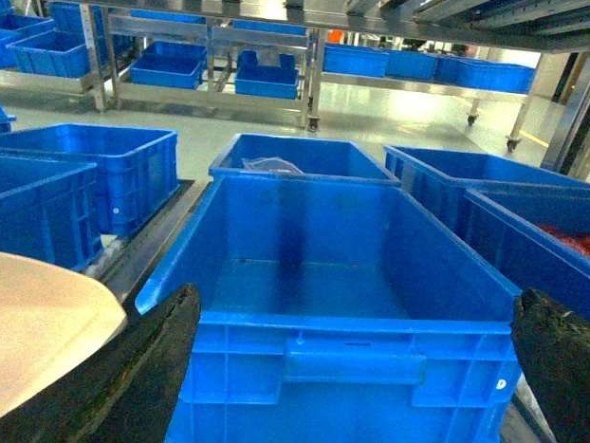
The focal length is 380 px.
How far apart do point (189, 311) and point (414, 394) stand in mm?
269

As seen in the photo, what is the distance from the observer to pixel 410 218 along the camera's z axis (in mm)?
604

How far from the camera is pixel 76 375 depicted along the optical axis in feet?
0.234

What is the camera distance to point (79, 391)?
0.065 m

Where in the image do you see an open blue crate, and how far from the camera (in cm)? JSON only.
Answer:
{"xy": [326, 306], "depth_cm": 59.4}

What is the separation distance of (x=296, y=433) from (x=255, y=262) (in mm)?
408

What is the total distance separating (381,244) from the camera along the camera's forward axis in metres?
0.713

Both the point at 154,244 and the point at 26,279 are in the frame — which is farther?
the point at 154,244

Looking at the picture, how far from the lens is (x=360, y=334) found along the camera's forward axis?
276mm

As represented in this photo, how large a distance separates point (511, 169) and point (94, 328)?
3.539ft

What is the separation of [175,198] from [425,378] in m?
0.866

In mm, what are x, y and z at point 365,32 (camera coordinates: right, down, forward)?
(175, -466, 938)

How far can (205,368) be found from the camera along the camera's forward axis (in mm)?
286

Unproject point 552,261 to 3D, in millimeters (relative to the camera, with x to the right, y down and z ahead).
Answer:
(333, 52, 479)

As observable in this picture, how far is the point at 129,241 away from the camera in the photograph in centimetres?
78.2

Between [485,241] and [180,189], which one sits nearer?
[485,241]

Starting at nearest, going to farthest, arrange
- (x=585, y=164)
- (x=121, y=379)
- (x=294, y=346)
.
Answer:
1. (x=121, y=379)
2. (x=294, y=346)
3. (x=585, y=164)

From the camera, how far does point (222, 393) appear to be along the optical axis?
11.64 inches
